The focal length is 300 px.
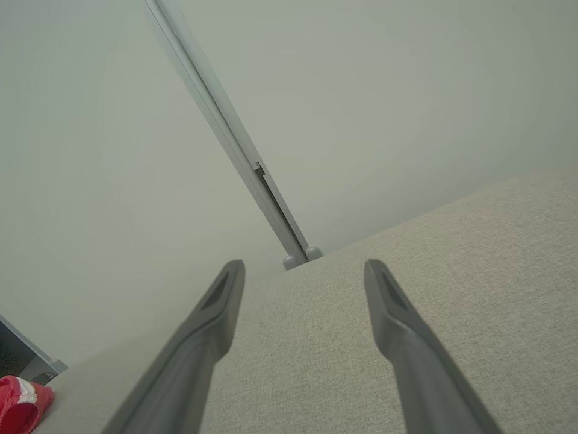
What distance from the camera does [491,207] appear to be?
37.3 cm

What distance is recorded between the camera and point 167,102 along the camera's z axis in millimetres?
693

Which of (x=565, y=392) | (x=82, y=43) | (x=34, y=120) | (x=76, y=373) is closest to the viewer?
(x=565, y=392)

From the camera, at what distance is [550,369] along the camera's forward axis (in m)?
0.177

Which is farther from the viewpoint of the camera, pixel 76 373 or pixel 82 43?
pixel 82 43

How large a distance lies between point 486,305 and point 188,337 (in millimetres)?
262

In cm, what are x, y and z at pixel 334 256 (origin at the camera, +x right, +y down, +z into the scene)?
(7.0, 6.2, 45.8)

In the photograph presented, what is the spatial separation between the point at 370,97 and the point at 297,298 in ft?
1.579

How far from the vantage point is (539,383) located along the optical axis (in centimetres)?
17.4

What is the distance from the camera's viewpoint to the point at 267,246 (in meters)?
0.822

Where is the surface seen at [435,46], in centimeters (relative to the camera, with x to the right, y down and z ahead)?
(29.5, -34.5, 61.1)

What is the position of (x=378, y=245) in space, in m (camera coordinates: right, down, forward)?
(0.127, 0.041, 0.420)

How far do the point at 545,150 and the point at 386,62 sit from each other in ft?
1.401

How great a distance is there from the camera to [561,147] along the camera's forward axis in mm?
664

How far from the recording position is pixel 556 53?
1.952 feet

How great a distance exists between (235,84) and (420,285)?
57.0cm

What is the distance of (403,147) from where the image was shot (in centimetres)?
69.2

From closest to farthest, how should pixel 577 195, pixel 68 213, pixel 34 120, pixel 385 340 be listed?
pixel 385 340
pixel 577 195
pixel 34 120
pixel 68 213

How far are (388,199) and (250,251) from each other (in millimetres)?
394

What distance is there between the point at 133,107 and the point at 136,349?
52.4 cm

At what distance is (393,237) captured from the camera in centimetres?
42.1

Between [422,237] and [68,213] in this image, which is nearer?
[422,237]

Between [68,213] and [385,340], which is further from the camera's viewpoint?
[68,213]
